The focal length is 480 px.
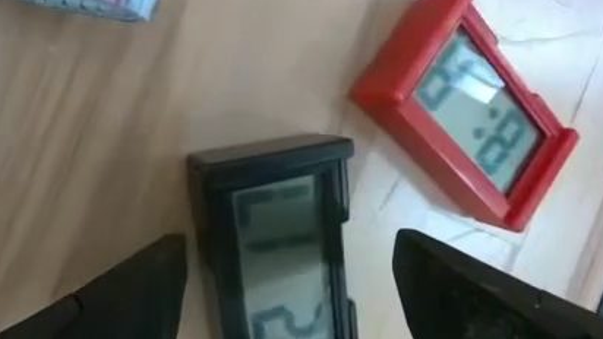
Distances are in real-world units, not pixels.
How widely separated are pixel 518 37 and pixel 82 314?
0.148 m

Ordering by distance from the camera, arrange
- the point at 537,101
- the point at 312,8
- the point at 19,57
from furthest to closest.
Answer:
1. the point at 537,101
2. the point at 312,8
3. the point at 19,57

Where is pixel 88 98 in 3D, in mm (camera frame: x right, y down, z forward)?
(-45, -15, 95)

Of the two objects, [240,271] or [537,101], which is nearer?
[240,271]

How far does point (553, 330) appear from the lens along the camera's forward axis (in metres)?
0.066

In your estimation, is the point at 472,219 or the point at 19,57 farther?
the point at 472,219

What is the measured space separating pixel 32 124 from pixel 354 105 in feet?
0.258

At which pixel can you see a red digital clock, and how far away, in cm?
[466, 105], 12.9 cm

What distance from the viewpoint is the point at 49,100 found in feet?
0.299

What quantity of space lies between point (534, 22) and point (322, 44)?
79 millimetres

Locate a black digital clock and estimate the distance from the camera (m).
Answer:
[278, 273], 0.106 m

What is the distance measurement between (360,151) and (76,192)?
73mm

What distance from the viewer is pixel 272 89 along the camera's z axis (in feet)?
0.380

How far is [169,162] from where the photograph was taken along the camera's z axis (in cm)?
10.6

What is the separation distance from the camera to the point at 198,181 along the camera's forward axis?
0.319ft

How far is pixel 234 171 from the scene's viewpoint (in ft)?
0.317

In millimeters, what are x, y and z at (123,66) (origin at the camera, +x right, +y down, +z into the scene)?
(-38, -22, 97)

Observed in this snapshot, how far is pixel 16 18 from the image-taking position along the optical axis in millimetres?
86

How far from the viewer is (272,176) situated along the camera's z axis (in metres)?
0.101
